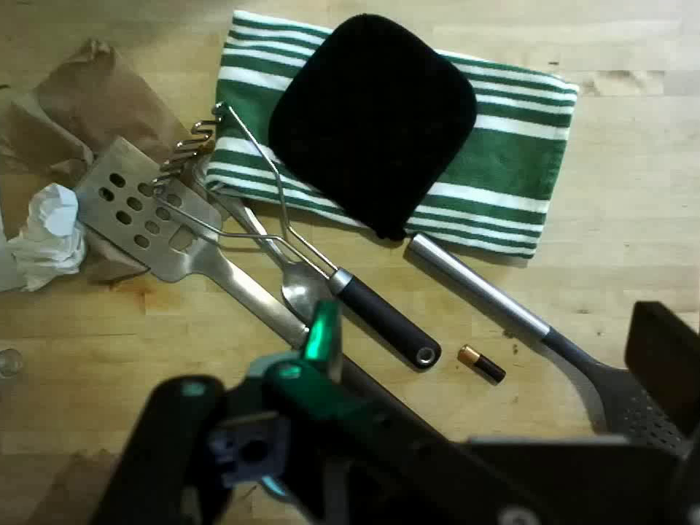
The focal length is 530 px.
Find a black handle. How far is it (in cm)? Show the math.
Pixel: (393, 325)
Edge pixels: (331, 277), (435, 362)
Size in the image = sqrt((435 - 331)**2 + (362 - 277)**2) = 134 px
Physical size ~ 13.0 cm
Distance = focal length * physical size / size in the image = 530 * 13.0 / 134 = 51.4 cm
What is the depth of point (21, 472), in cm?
54.1
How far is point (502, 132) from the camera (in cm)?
49.4
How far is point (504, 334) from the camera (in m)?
0.530
